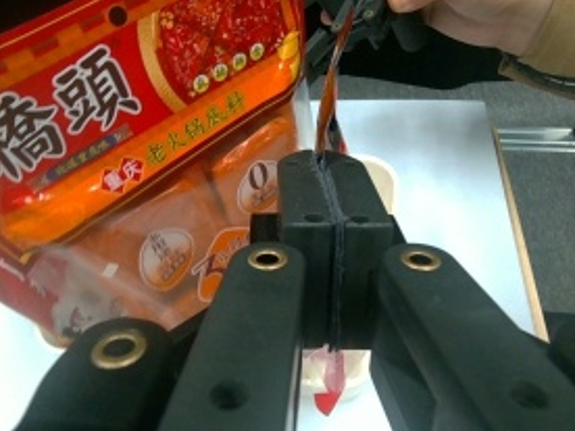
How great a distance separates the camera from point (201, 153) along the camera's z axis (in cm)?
23.0

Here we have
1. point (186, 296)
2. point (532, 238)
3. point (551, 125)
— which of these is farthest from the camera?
point (551, 125)

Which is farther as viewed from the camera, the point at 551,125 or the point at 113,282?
the point at 551,125

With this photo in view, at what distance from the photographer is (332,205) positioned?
0.325 feet

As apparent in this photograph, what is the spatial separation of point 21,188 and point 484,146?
38.2 centimetres

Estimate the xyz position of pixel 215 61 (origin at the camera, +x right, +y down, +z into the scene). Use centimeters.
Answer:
(-3.4, -7.3, 21.4)

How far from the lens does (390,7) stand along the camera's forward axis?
11.98 inches

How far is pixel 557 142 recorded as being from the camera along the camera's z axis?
1.229m

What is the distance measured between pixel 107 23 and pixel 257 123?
8.9 centimetres

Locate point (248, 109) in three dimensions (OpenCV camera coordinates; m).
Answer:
(-0.020, -0.055, 0.235)

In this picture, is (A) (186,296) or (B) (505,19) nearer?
(A) (186,296)

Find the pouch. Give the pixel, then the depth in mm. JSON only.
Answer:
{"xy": [105, 117], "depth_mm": 195}

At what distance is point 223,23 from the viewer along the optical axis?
20.7cm

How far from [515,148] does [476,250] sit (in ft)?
3.460

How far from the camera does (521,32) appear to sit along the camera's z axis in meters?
0.332

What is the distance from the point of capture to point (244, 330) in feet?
0.206

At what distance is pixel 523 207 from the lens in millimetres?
1149

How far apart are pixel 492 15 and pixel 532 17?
2.8 cm
